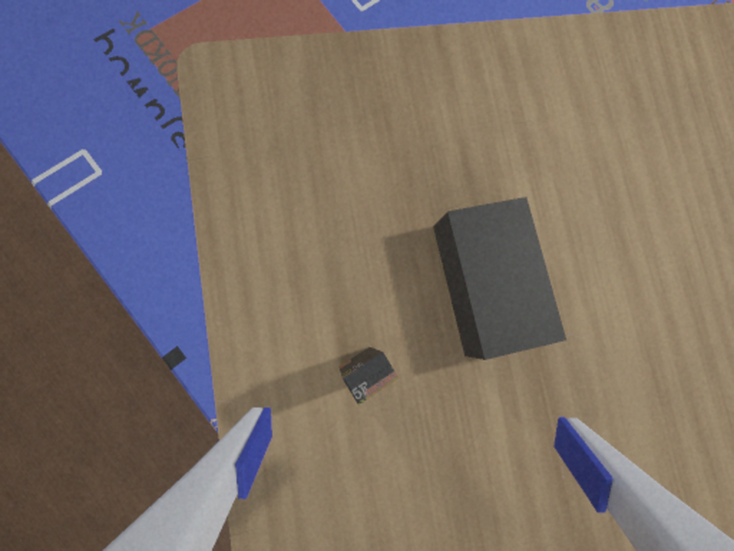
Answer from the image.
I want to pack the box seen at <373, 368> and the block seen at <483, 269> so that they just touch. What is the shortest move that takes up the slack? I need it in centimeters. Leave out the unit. 4.6
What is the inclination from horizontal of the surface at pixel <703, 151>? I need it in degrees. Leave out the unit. 0
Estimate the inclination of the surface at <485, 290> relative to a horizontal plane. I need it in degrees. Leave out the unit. 0
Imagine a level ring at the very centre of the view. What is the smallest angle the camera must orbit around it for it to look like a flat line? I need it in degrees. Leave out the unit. 80
